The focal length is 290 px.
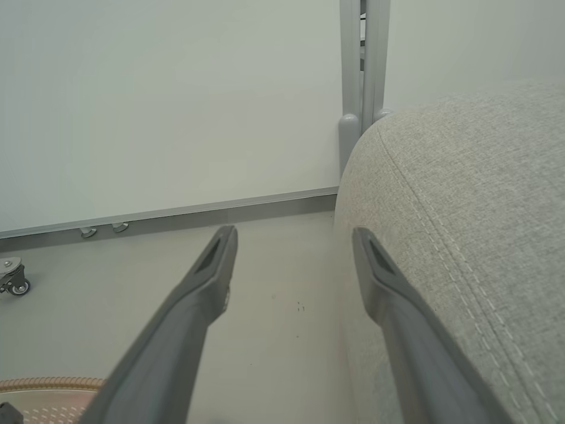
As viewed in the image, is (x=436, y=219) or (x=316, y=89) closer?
(x=436, y=219)

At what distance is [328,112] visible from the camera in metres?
0.541

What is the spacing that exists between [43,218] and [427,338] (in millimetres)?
857

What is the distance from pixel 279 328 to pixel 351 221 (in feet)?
0.963

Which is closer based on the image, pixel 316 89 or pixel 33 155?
pixel 316 89

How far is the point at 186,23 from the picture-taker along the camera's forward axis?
0.450m

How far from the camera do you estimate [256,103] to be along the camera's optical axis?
529mm

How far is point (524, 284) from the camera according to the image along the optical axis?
0.112 metres

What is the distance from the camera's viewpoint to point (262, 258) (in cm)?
60.2

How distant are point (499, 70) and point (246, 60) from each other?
17.60 inches

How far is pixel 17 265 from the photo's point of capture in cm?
59.6

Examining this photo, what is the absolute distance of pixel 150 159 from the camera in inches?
23.18

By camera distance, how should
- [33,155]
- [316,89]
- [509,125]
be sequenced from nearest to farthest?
[509,125] < [316,89] < [33,155]

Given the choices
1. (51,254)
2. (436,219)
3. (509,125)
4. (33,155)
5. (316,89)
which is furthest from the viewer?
(51,254)

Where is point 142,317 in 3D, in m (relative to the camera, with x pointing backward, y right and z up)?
(-0.529, -0.259, -0.196)

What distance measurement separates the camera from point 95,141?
56.2 centimetres

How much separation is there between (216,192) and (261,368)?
369 millimetres

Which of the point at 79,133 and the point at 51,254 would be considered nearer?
the point at 79,133

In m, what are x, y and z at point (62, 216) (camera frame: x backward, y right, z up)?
(-0.671, -0.520, -0.011)

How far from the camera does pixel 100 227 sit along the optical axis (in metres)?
0.787

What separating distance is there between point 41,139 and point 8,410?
477 millimetres

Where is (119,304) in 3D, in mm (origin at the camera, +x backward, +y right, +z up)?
(-563, -320, -182)

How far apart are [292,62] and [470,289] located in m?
0.470
